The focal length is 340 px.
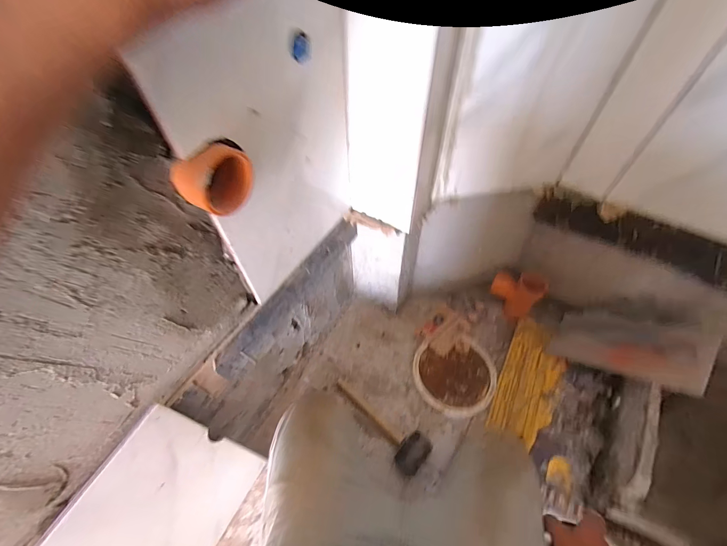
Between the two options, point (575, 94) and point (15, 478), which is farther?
point (575, 94)

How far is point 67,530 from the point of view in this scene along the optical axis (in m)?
0.372

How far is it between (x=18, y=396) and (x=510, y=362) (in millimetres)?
886

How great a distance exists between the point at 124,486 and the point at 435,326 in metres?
0.689

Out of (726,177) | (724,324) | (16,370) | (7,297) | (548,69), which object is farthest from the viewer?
(724,324)

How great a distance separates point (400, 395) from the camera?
2.713 ft

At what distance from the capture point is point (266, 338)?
61.7 centimetres

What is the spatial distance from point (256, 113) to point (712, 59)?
0.580m

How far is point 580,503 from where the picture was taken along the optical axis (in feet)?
2.263

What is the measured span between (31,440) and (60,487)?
99 millimetres

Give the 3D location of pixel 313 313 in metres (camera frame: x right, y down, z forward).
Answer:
(-0.115, 0.093, 0.780)

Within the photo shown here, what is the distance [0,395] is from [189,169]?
0.247 m

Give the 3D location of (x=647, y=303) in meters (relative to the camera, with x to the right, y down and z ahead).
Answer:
(0.661, 0.071, 0.796)

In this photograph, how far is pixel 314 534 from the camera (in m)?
0.484

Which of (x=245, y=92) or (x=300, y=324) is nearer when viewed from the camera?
(x=245, y=92)

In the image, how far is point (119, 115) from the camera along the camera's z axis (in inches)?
10.49

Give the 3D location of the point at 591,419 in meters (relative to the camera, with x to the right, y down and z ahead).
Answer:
(0.515, 0.330, 0.773)

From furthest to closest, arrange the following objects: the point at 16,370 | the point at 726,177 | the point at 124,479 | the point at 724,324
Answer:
1. the point at 724,324
2. the point at 726,177
3. the point at 124,479
4. the point at 16,370

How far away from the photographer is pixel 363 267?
2.728 feet

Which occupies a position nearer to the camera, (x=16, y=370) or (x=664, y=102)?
(x=16, y=370)

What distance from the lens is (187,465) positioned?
0.511 m

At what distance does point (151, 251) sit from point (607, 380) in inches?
38.02

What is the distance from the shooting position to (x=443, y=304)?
957 millimetres
